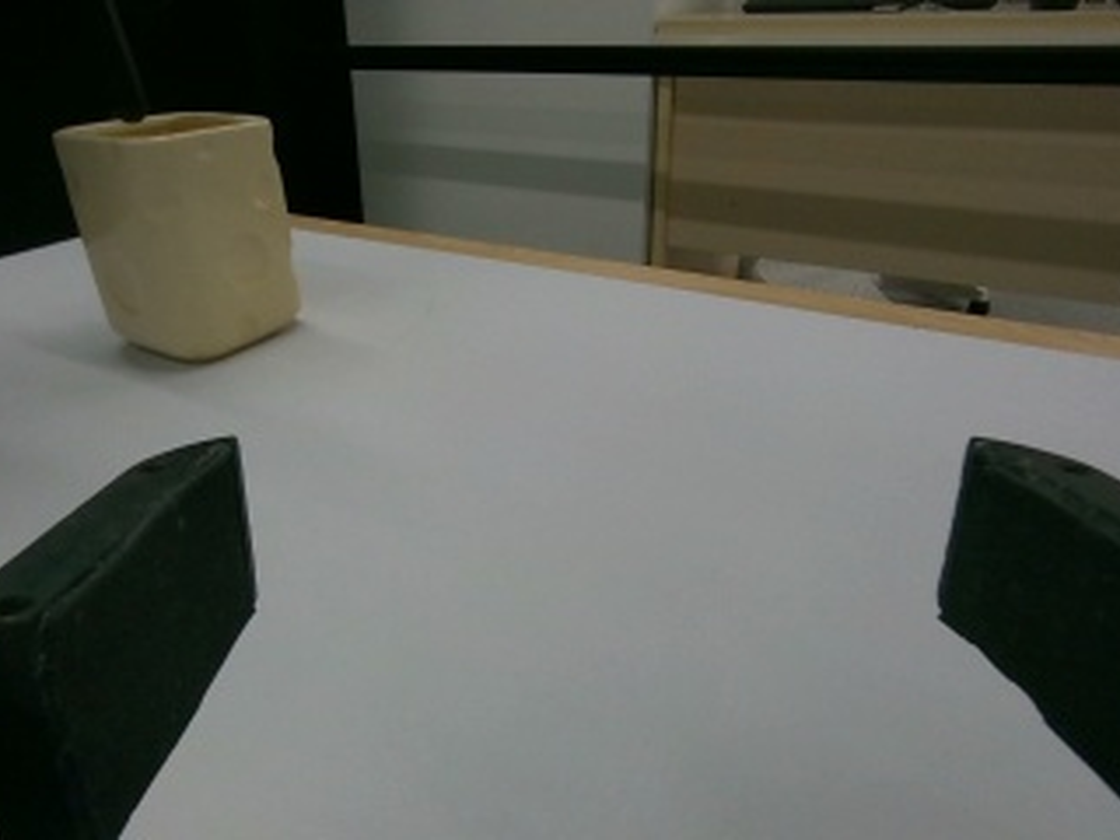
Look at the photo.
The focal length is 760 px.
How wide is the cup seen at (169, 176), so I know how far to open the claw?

9.6 cm.

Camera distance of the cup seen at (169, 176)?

33.9 cm.

